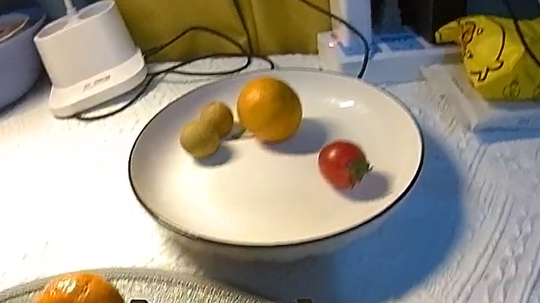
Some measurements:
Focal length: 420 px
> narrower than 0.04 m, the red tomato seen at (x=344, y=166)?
yep
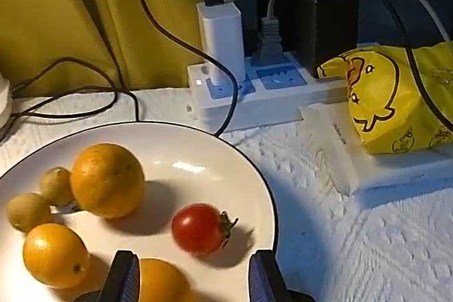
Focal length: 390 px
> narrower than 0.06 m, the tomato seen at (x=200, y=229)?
yep
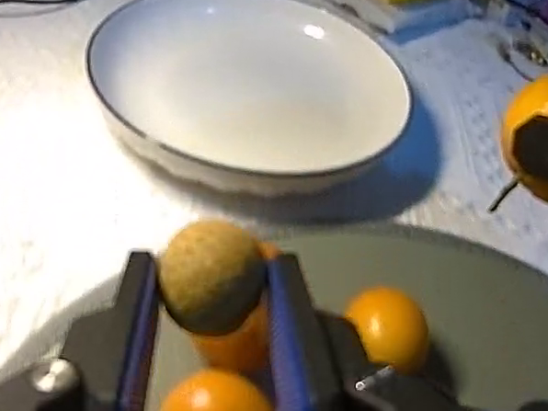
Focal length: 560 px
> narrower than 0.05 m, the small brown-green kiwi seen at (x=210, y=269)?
yep
